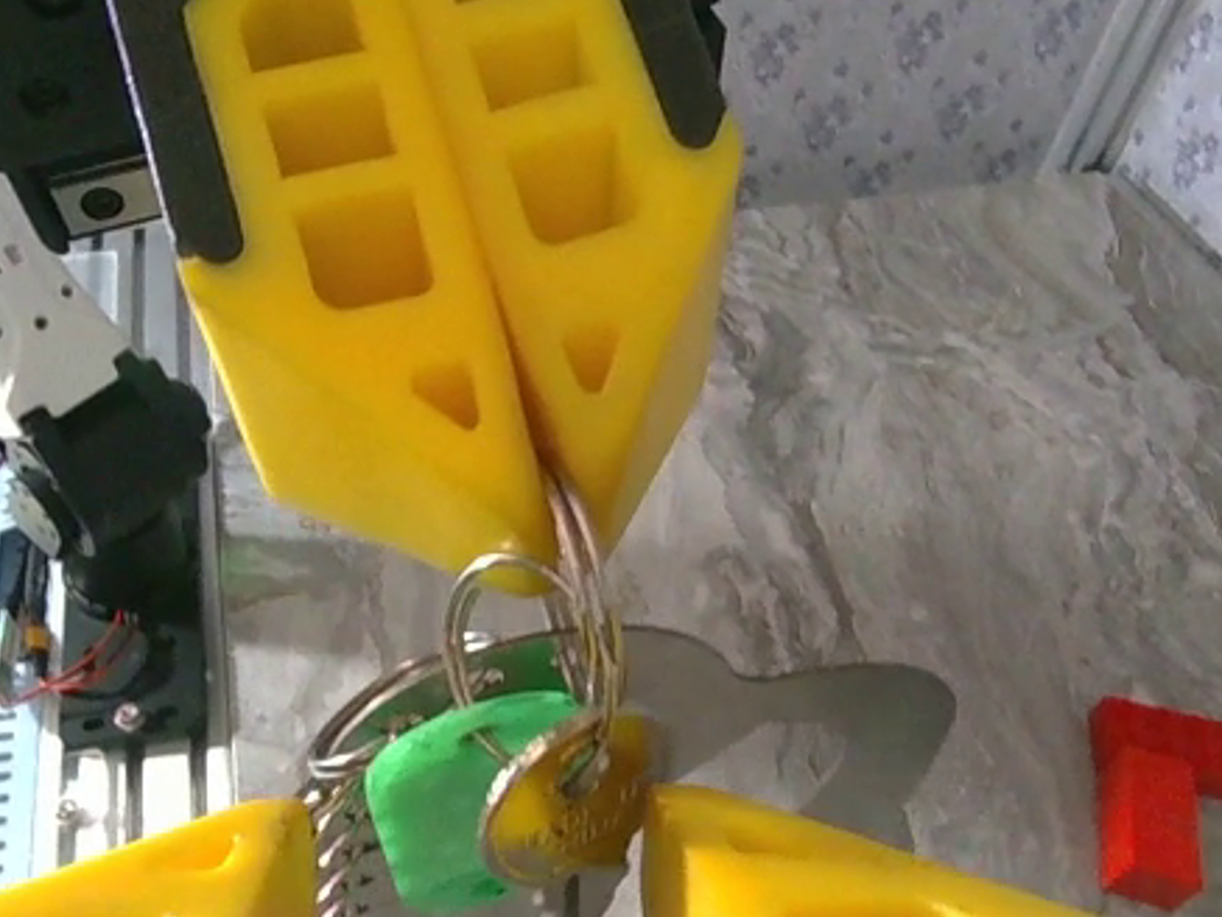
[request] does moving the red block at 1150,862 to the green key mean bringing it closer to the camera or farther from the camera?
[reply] closer
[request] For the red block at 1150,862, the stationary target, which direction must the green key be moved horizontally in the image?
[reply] right
